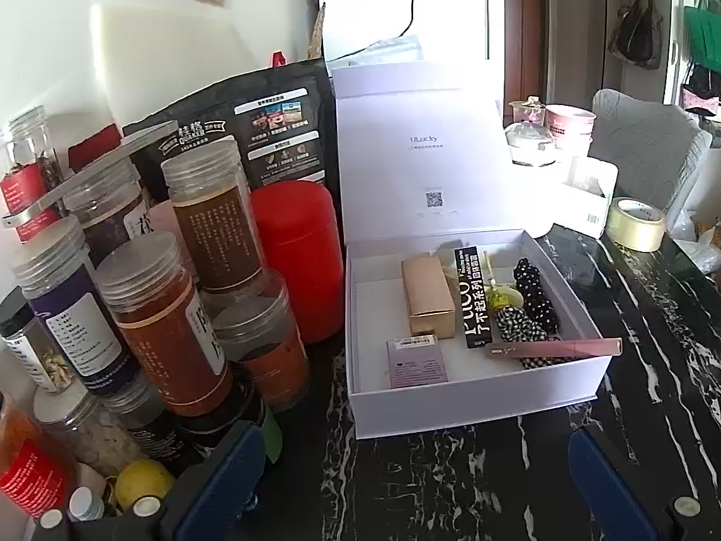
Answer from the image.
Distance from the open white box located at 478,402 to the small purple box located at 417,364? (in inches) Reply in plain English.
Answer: approx 2.9 in
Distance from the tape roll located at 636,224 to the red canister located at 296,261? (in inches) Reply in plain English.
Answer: approx 19.2 in
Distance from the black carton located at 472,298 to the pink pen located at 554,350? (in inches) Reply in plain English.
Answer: approx 4.2 in
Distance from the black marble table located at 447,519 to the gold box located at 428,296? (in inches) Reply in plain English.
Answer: approx 8.4 in
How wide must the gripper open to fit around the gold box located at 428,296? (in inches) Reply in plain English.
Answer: 1.8 in
